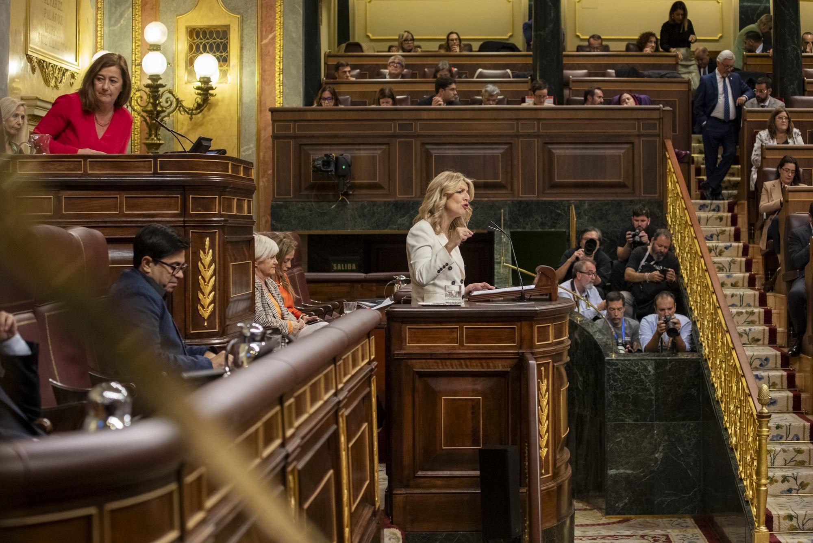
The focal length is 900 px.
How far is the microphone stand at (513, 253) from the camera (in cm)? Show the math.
Opposite edges: (491, 221), (526, 299)
Physical span ≈ 40.3 cm
Span in the image = √((526 − 491)² + (299 − 221)²) = 85 px
Depth = focal length × physical span ÷ span in the image = 900 × 40.3 ÷ 85 = 426.7 cm
